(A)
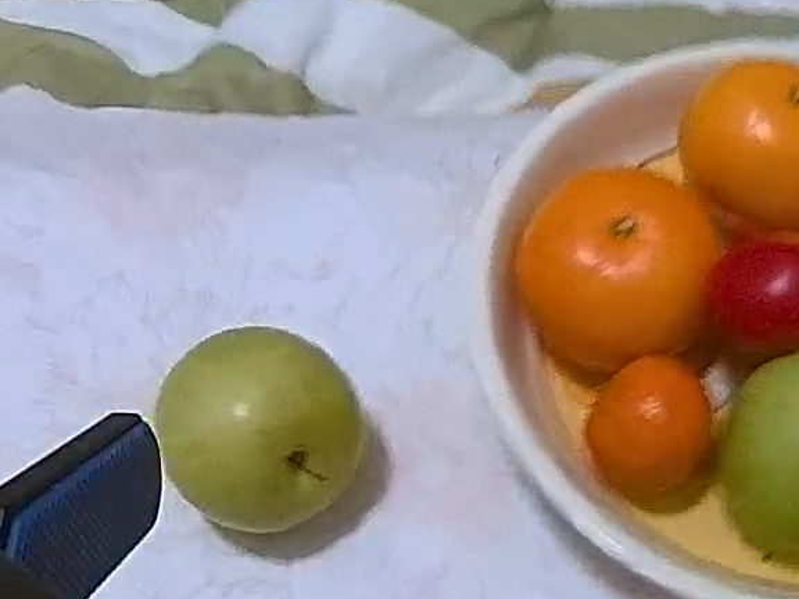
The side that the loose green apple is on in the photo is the left.
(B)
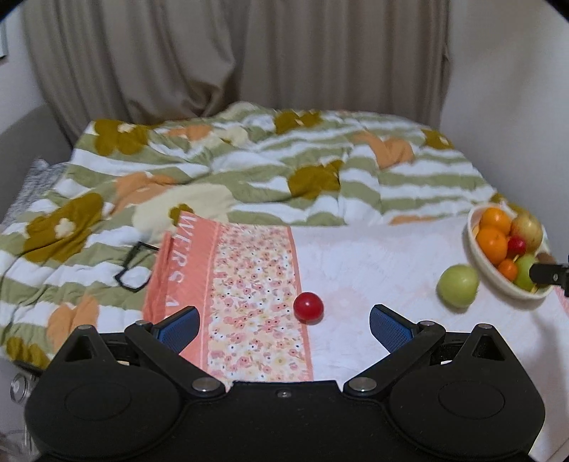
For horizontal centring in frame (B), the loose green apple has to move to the left.
